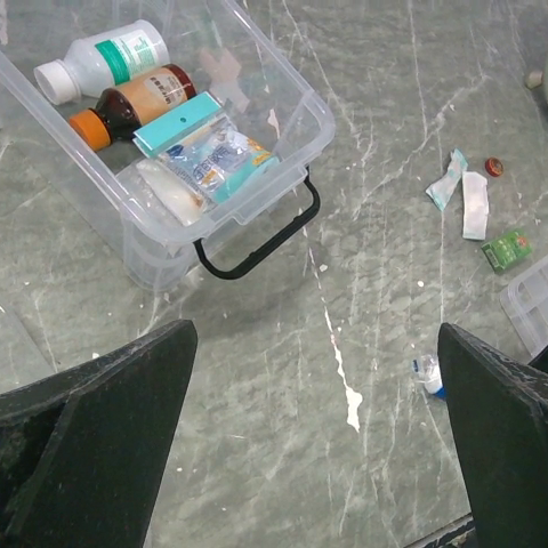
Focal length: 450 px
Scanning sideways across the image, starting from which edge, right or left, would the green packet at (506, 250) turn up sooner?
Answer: right
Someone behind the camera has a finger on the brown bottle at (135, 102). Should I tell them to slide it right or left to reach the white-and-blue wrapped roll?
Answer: right
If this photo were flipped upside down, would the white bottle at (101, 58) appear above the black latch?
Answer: no
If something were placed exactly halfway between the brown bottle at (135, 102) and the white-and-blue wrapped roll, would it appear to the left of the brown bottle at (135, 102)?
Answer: no
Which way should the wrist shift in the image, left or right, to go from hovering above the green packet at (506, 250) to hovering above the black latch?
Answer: left
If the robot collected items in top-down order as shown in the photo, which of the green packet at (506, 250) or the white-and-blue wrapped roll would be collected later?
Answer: the white-and-blue wrapped roll
